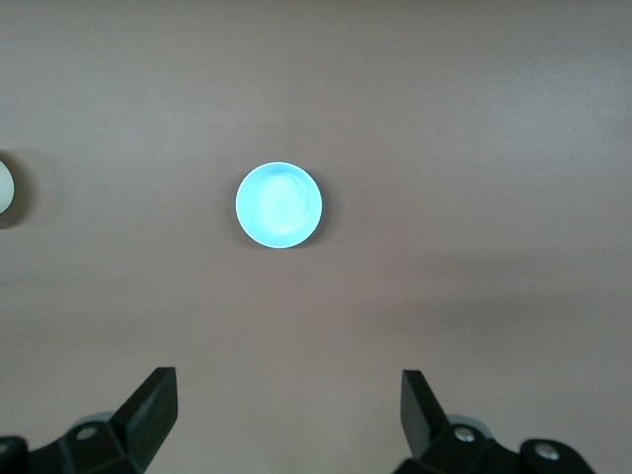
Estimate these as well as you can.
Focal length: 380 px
Input: how far r the fingers from the blue bowl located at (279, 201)
Output: About 16.7 in
